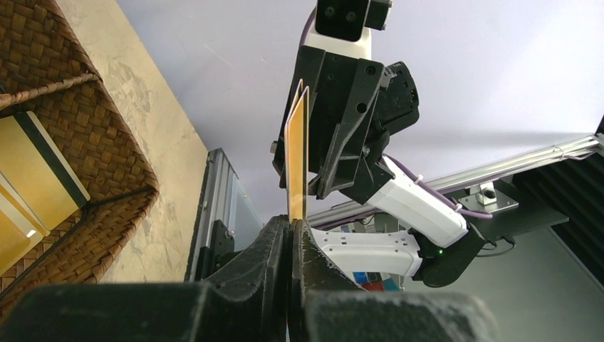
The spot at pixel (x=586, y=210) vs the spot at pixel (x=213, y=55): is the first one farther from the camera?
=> Yes
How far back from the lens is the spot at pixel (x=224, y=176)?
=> 678 mm
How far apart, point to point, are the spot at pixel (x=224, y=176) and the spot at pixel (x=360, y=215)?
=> 383 mm
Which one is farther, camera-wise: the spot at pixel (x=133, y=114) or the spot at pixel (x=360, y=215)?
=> The spot at pixel (x=360, y=215)
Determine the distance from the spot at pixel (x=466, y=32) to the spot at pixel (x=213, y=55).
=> 484 mm
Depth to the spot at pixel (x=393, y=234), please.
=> 503 mm
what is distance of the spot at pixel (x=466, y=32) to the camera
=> 587 mm
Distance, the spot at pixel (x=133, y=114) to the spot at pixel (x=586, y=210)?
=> 3216 mm
